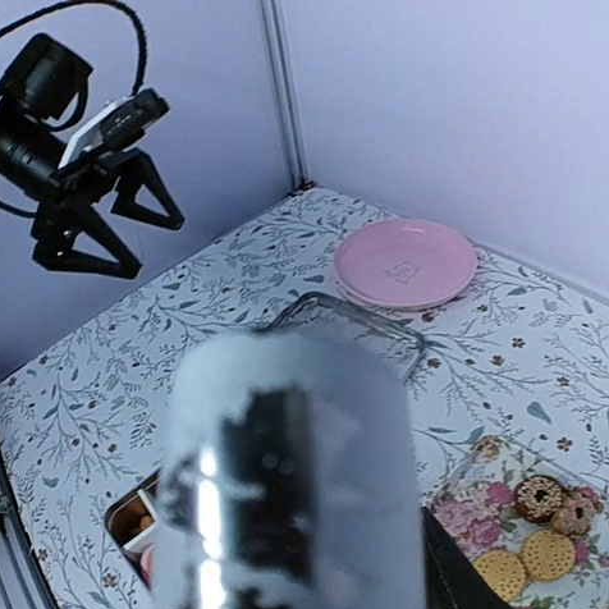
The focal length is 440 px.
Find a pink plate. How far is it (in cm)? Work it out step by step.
Position in the image: (410, 265)
Opposite edges: (335, 265), (476, 265)
Apparent size = 476 - 335 = 141 px
Physical size ≈ 19.5 cm
Distance = focal length · physical size / apparent size = 440 · 19.5 / 141 = 60.9 cm
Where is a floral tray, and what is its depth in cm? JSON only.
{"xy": [607, 582], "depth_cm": 26.2}
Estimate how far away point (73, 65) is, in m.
0.289
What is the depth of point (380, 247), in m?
0.644
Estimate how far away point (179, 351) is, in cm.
54.2
